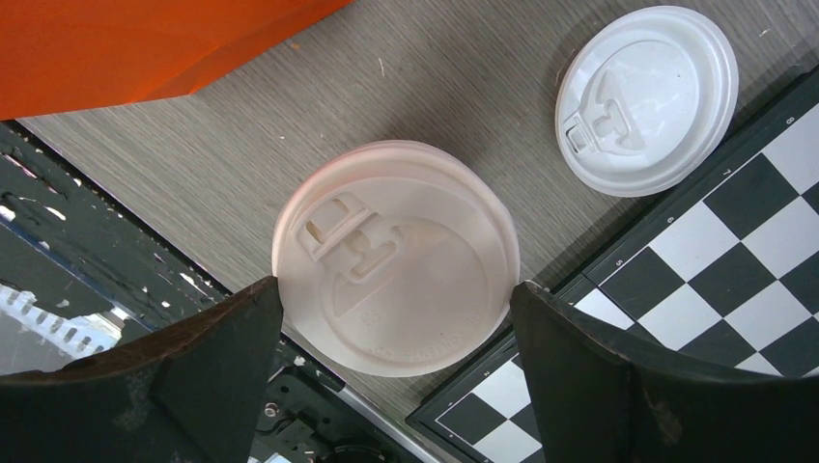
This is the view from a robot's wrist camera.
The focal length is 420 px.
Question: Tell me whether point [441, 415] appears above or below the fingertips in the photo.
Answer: Point [441, 415] appears below the fingertips in the photo.

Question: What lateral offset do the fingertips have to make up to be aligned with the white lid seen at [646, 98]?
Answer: It's 5.2 in right.

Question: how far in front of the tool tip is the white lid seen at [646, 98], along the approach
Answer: Approx. 4.5 in.

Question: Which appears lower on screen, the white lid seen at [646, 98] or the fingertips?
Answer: The fingertips are lower in the image.

